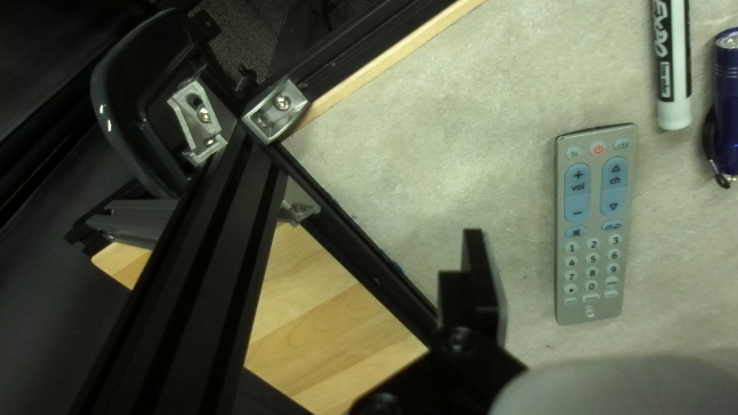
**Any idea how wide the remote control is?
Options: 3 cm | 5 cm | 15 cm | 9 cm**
5 cm

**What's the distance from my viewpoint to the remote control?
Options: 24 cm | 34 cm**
34 cm

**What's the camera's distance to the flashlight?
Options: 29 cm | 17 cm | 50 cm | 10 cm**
29 cm

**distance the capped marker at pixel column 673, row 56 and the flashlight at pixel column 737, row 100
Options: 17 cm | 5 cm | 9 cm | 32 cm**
5 cm

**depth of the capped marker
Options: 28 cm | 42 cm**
28 cm

